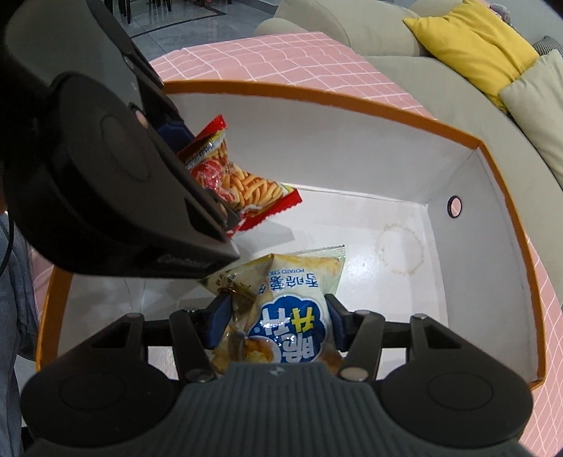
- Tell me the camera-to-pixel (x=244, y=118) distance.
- about 18.1cm
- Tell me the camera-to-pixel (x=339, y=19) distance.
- about 46.0cm
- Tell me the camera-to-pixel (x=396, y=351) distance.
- about 19.5cm
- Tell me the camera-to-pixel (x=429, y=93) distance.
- about 42.6cm
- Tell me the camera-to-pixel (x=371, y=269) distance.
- about 23.0cm
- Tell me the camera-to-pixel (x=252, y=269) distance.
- about 13.3cm
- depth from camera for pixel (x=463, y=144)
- about 18.2cm
